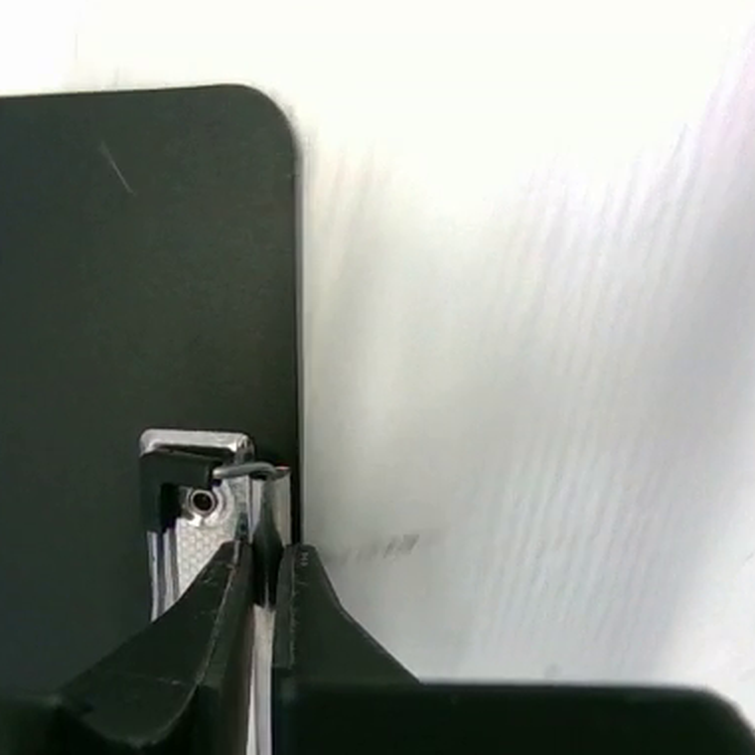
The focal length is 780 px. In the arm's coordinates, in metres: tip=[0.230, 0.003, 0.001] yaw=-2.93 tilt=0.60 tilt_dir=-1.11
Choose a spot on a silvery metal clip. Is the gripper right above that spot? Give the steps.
Silvery metal clip: at (197, 501)
Where the gripper would land: (274, 552)
Offset right in the picture ≈ -0.014 m
Offset up in the picture ≈ 0.013 m
Picture right, in the arm's axes = (cos(yaw), sin(yaw)) = (cos(-2.93), sin(-2.93)) = (-0.978, -0.210)
Picture up, in the arm's axes = (-sin(yaw), cos(yaw)) = (0.210, -0.978)
Move = offset right * picture right + offset up * picture up = -0.014 * (-0.978, -0.210) + 0.013 * (0.210, -0.978) = (0.016, -0.010) m
New position = tip + move = (0.230, 0.003) + (0.016, -0.010) = (0.246, -0.007) m
Length of the move = sqrt(0.016^2 + (-0.010)^2) = 0.019 m
Lined up (within 0.02 m)? 0.019 < 0.02, so yes
